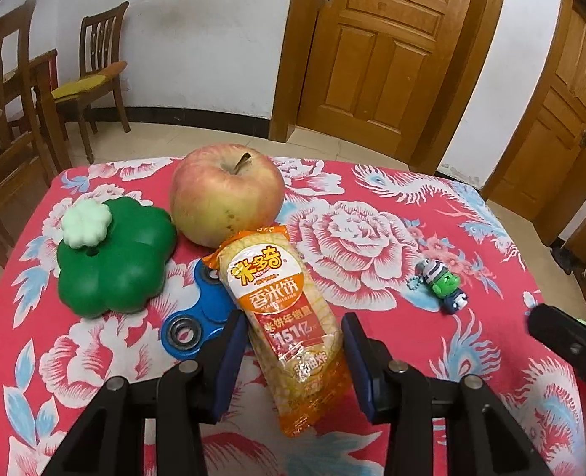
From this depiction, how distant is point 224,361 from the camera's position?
8.1 cm

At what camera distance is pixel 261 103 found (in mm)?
1294

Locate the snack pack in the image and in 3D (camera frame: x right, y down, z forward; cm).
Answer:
(284, 309), at (-0.4, 3.1, 11.1)

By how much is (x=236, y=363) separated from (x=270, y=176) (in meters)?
0.103

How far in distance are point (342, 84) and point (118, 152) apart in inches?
54.38

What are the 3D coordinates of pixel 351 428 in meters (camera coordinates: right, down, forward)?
(0.031, 0.100, 0.107)

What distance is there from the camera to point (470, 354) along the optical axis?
0.141 metres

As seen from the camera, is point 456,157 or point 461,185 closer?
point 461,185

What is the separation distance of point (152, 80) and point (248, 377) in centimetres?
177.1

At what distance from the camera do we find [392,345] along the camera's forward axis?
14.3 cm

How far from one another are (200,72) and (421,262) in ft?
5.006

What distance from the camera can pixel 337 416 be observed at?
111 mm

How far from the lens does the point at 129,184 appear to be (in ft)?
0.692

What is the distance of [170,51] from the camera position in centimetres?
108.9

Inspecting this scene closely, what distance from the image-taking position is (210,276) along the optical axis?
15.2 cm

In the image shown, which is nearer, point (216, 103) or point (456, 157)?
point (456, 157)

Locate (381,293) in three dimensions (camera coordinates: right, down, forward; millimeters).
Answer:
(61, 38, 169)

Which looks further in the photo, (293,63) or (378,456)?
(293,63)
